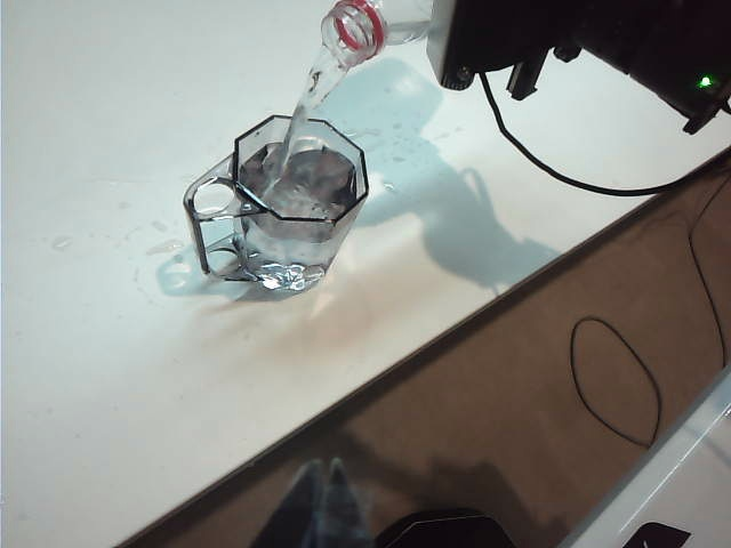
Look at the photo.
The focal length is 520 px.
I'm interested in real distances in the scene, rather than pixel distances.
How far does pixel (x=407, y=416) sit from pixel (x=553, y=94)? 0.596 metres
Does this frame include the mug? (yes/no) Yes
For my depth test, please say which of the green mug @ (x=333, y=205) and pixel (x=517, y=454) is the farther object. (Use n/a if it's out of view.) n/a
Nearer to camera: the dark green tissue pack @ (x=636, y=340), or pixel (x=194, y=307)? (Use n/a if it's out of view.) n/a
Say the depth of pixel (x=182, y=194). 0.395 metres
